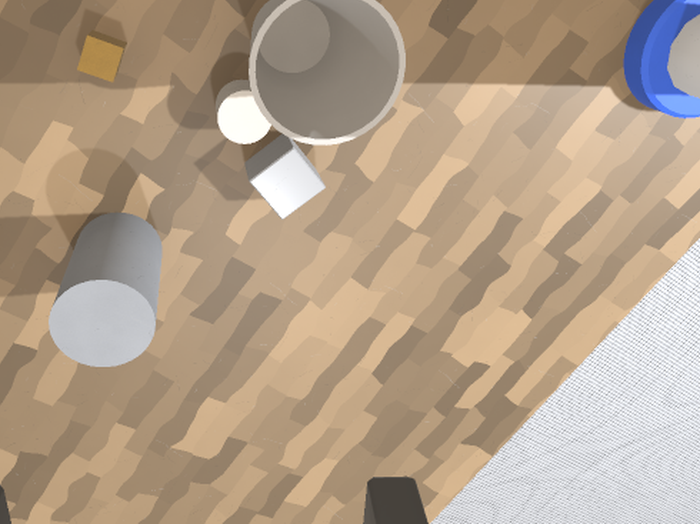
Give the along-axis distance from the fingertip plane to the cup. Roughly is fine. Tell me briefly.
Roughly 289 mm ahead of the tips.
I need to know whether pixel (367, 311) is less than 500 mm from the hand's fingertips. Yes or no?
Yes
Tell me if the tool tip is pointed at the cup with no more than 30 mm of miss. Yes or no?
No
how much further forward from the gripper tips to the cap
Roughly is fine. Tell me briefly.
Approximately 267 mm.
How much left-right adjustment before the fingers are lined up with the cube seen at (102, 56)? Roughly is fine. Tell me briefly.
From here, 74 mm to the left.
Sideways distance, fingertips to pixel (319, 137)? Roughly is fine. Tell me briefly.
Roughly 44 mm to the right for pixel (319, 137).
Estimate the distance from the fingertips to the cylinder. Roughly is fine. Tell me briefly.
It measures 229 mm.
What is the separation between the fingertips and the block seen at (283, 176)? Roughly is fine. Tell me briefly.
It measures 270 mm.
